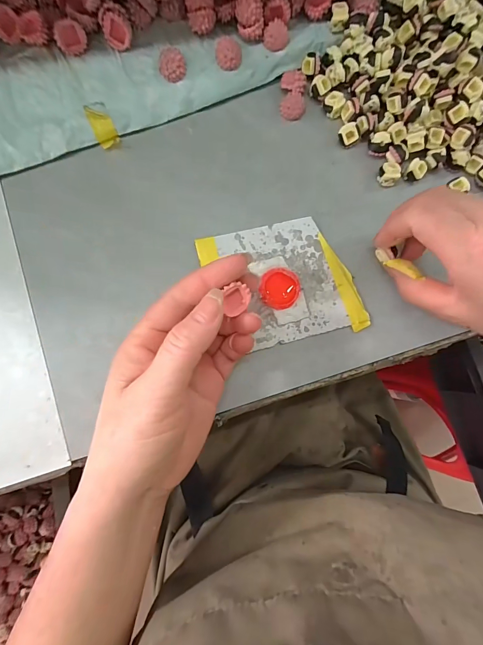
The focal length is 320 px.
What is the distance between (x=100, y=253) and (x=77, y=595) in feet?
0.687

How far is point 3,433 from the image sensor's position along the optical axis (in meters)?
0.215

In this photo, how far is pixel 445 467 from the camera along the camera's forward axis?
776 mm

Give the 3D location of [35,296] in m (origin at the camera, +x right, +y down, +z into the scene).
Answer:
(-0.145, -0.018, 0.230)

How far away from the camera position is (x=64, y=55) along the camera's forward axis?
0.768ft

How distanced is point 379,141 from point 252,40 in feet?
0.401

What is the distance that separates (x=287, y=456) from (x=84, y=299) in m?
0.246

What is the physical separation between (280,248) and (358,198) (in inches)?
3.06

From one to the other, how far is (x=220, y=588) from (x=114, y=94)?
13.47 inches

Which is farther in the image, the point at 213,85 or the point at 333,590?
the point at 213,85

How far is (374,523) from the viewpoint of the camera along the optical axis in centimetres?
21.6

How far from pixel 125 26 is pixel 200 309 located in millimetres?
215

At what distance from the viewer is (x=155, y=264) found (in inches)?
9.34

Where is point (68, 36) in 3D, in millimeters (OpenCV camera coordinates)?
(-119, -197, 227)

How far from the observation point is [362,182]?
0.260 meters

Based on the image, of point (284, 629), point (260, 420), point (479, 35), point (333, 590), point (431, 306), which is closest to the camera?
point (284, 629)

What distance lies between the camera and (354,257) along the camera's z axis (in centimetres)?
25.1

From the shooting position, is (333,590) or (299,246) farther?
(299,246)

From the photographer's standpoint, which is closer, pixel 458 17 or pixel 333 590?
pixel 333 590

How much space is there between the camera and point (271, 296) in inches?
9.24

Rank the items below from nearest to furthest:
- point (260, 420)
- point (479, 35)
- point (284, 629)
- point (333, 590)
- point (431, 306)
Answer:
point (284, 629), point (333, 590), point (431, 306), point (479, 35), point (260, 420)

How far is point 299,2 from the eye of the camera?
9.68 inches

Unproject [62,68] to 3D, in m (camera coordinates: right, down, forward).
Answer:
(-0.127, -0.181, 0.235)
